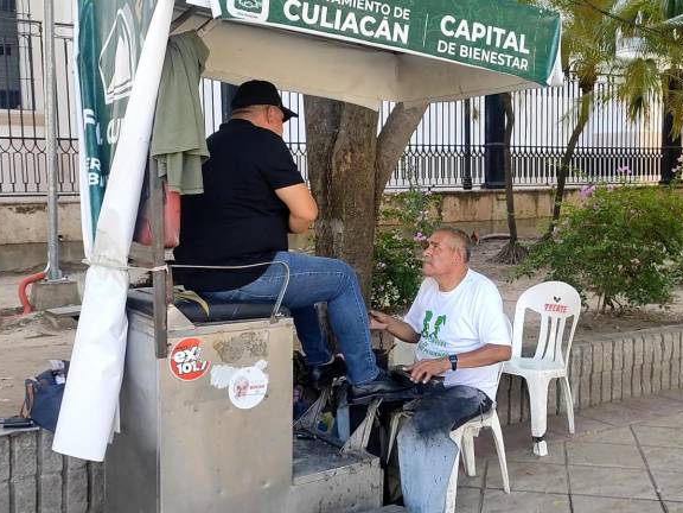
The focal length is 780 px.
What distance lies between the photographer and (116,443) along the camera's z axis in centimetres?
321

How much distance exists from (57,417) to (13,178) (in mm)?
7807

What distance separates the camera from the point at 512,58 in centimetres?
337

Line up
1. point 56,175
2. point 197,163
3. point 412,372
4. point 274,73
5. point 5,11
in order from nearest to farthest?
1. point 197,163
2. point 412,372
3. point 274,73
4. point 56,175
5. point 5,11

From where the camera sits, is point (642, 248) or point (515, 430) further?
point (642, 248)

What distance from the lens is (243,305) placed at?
3.16 meters

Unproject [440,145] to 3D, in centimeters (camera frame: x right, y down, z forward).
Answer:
(158, -177, 1242)

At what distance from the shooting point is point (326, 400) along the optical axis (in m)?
3.76

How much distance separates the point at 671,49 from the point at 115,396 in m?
4.97

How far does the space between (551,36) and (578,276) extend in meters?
3.38

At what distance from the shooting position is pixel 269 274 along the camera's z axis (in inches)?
127

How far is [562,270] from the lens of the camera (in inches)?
253

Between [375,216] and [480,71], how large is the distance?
1266 mm

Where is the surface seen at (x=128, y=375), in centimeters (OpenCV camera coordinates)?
(-82, 46, 307)

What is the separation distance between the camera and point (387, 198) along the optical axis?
8899 mm

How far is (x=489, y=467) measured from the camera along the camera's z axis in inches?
161

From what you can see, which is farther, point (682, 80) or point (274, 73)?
point (682, 80)

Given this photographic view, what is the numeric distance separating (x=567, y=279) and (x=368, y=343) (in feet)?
11.3

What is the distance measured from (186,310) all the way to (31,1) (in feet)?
33.5

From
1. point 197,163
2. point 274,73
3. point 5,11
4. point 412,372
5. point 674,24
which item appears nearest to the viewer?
point 197,163

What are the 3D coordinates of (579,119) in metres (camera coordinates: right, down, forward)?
(3.37, -1.94, 10.91)

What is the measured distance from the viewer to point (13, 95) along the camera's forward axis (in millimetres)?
10997
